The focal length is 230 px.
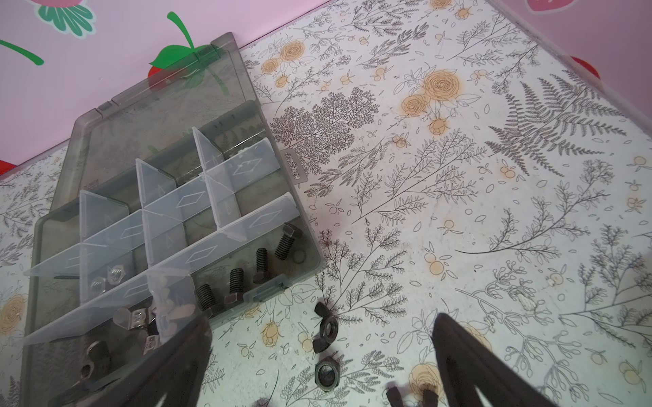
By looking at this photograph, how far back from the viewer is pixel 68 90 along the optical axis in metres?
0.36

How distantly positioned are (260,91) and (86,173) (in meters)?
0.29

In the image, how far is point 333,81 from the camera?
0.32 meters

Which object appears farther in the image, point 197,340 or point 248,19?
point 248,19

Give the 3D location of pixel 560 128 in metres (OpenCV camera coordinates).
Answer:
(0.244, -0.067, 0.234)

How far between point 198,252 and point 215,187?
0.208 ft

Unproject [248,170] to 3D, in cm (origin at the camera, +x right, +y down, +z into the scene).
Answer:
(-8.4, -3.0, 26.0)

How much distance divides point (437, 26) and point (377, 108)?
5.74 inches

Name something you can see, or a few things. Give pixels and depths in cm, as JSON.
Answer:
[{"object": "black wing nut", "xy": [326, 329], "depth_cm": 20.3}]

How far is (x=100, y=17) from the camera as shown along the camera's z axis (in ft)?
1.03

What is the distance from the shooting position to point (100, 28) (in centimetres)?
32.3

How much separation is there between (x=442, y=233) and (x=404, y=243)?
3.8cm

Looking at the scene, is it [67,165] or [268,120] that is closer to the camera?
[268,120]

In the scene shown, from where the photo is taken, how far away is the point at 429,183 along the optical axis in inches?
9.55

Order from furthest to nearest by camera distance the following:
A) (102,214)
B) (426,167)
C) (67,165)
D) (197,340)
(67,165), (102,214), (426,167), (197,340)

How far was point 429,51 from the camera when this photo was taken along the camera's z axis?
299 mm

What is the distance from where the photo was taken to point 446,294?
0.21m

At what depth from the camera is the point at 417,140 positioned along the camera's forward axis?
261 millimetres
